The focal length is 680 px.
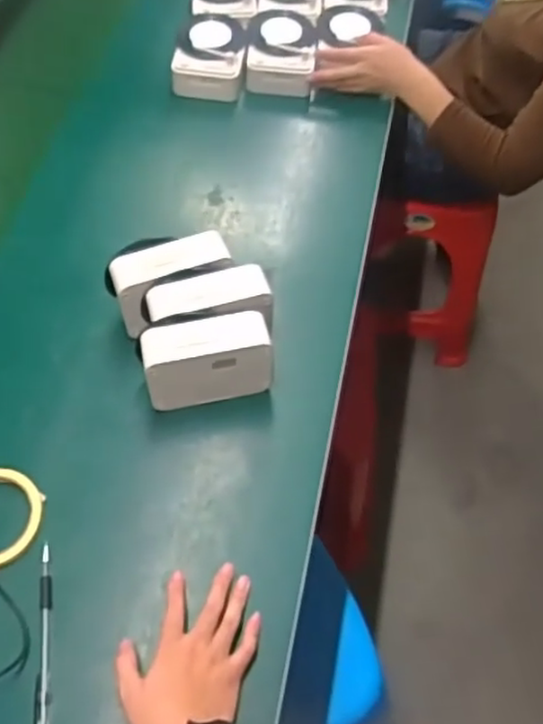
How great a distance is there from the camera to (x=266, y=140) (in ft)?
3.052

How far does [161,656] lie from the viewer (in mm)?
580

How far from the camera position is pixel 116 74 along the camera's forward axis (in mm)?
977

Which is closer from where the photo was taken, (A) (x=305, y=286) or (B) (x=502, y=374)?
(A) (x=305, y=286)

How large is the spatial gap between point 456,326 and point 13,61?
0.965 metres

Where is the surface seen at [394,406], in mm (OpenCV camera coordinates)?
(271, 97, 1501)

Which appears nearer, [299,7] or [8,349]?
[8,349]

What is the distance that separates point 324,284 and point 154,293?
0.725 ft

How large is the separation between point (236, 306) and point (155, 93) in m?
0.452

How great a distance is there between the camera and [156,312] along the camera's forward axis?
68.0cm

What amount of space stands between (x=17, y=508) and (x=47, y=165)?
19.52 inches

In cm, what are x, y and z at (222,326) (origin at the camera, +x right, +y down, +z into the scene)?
(-4.9, -3.6, 67.3)

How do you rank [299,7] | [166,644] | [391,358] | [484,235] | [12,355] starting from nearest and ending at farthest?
[166,644] < [12,355] < [299,7] < [484,235] < [391,358]

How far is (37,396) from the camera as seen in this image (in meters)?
0.721

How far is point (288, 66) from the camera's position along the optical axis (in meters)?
0.956

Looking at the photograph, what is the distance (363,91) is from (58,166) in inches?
17.74

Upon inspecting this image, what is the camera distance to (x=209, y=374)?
26.65 inches

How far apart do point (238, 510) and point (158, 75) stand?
2.131ft

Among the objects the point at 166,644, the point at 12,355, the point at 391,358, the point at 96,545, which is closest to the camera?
the point at 166,644

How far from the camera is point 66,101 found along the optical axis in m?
0.965

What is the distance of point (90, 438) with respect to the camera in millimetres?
699

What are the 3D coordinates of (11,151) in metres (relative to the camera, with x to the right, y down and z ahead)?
(-0.361, -0.292, 0.929)
